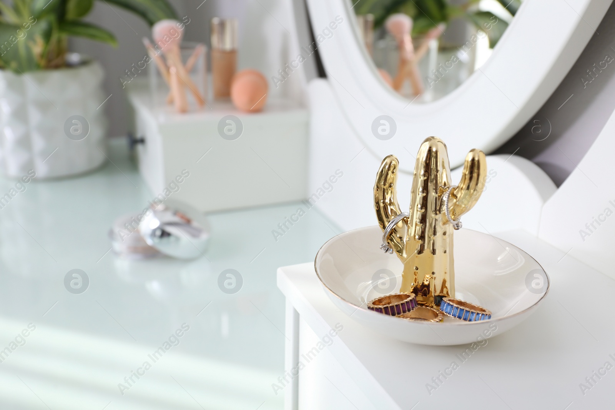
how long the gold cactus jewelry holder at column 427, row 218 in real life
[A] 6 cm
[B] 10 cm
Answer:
[B] 10 cm
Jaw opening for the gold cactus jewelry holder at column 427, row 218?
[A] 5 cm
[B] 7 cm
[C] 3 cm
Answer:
[A] 5 cm
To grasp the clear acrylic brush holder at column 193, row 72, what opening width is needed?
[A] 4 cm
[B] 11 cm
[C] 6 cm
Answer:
[C] 6 cm
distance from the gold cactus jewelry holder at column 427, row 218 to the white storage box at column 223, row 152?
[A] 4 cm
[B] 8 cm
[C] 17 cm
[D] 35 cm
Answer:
[D] 35 cm
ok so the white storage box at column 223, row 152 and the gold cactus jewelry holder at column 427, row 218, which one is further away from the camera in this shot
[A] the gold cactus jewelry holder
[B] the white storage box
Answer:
[B] the white storage box
